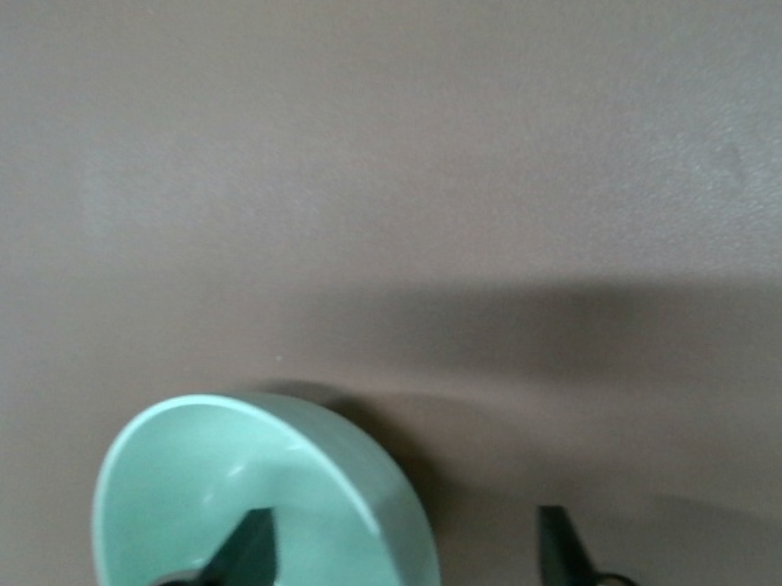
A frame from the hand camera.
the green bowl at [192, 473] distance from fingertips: 10 cm.
